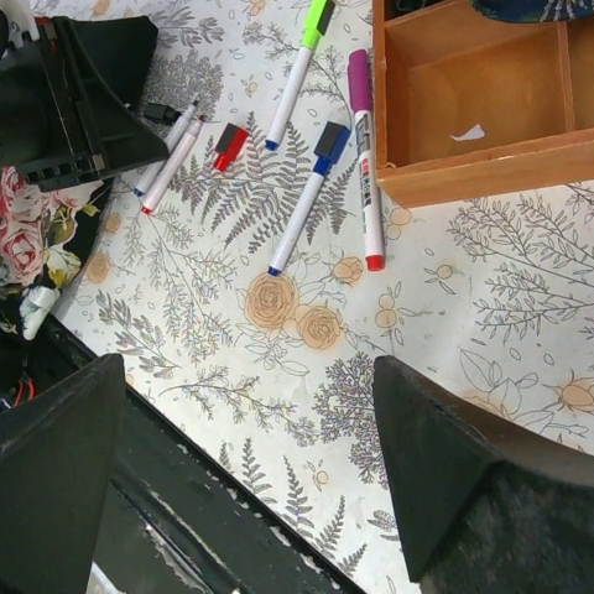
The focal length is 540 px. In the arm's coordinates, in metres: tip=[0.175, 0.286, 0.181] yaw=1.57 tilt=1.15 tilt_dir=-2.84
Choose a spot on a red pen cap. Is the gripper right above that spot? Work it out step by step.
Red pen cap: at (233, 139)
Going straight down, the gripper lands at: (428, 383)
Offset right in the picture ~ -0.122 m
Offset up in the picture ~ 0.173 m
Picture right, in the arm's axes = (cos(yaw), sin(yaw)) = (cos(1.57), sin(1.57)) = (0.001, 1.000)
Picture up, in the arm's axes = (-sin(yaw), cos(yaw)) = (-1.000, 0.001)
Move = offset right * picture right + offset up * picture up = -0.122 * (0.001, 1.000) + 0.173 * (-1.000, 0.001) = (-0.173, -0.122) m
New position = tip + move = (0.175, 0.286) + (-0.173, -0.122) = (0.002, 0.164) m
Distance to move = sqrt((-0.173)**2 + (-0.122)**2) = 0.212 m
Lined up (within 0.02 m)? 0.212 >= 0.02, so no
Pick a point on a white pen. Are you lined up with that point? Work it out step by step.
White pen: at (178, 155)
Going straight down, the gripper lands at: (428, 383)
Offset right in the picture ~ -0.178 m
Offset up in the picture ~ 0.178 m
Picture right, in the arm's axes = (cos(yaw), sin(yaw)) = (cos(1.57), sin(1.57)) = (0.001, 1.000)
Picture up, in the arm's axes = (-sin(yaw), cos(yaw)) = (-1.000, 0.001)
Move = offset right * picture right + offset up * picture up = -0.178 * (0.001, 1.000) + 0.178 * (-1.000, 0.001) = (-0.178, -0.178) m
New position = tip + move = (0.175, 0.286) + (-0.178, -0.178) = (-0.003, 0.108) m
Distance to move = sqrt((-0.178)**2 + (-0.178)**2) = 0.252 m
Lined up (within 0.02 m)? 0.252 >= 0.02, so no
